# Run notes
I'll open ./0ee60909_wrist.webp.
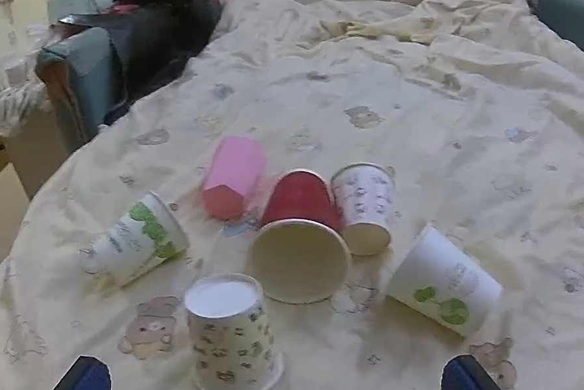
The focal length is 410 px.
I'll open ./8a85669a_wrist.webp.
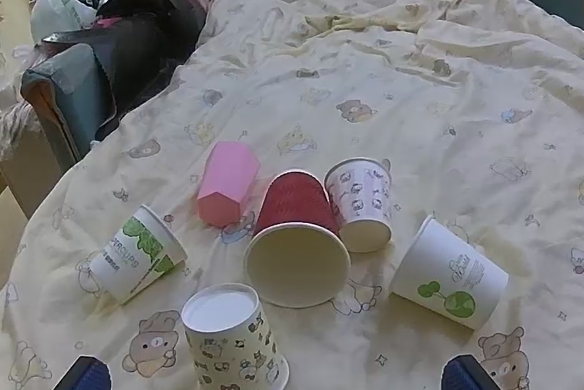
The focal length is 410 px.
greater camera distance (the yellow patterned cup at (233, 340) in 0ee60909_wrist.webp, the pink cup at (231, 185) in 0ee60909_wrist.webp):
The pink cup.
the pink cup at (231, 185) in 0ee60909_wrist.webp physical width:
5.9 cm.
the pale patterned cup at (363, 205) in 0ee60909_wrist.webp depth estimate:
36.9 cm.
